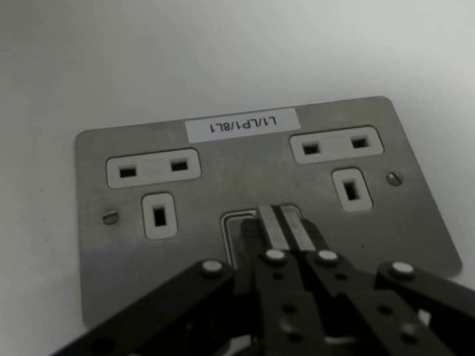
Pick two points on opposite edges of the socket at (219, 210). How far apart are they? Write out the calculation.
Physical size ≈ 14.7 cm
Endpoints: (78, 230), (426, 182)
Size in pixels = √((426 - 78)² + (230 - 182)²) = 351 px
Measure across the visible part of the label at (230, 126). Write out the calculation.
Physical size ≈ 5.1 cm
Endpoints: (187, 132), (298, 118)
Size in pixels = √((298 - 187)² + (132 - 118)²) = 112 px
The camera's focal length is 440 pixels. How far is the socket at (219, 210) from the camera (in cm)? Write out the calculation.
Distance = focal length · physical size / size in pixels = 440 · 14.7 / 351 = 18.4 cm
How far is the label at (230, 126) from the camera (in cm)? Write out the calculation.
Distance = focal length · physical size / size in pixels = 440 · 5.1 / 112 = 20.0 cm
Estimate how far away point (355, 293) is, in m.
0.104
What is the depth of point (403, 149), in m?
0.195
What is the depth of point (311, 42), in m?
0.223
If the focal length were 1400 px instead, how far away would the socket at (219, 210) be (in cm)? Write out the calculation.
Distance = focal length · physical size / size in pixels = 1400 · 14.7 / 351 = 58.6 cm
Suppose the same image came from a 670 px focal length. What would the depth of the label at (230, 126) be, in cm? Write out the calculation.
Distance = focal length · physical size / size in pixels = 670 · 5.1 / 112 = 30.5 cm
